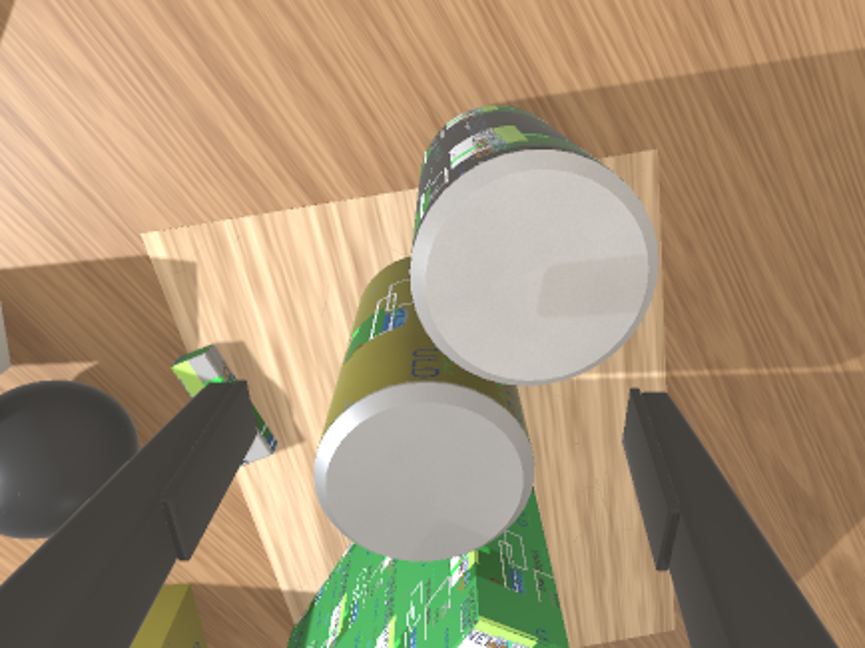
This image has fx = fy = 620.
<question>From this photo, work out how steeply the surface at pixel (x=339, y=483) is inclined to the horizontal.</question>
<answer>0°</answer>
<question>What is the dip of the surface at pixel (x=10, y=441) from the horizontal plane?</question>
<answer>48°</answer>
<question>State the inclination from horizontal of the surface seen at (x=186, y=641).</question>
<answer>90°</answer>
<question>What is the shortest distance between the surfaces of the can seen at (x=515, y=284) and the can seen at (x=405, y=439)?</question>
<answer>5 millimeters</answer>
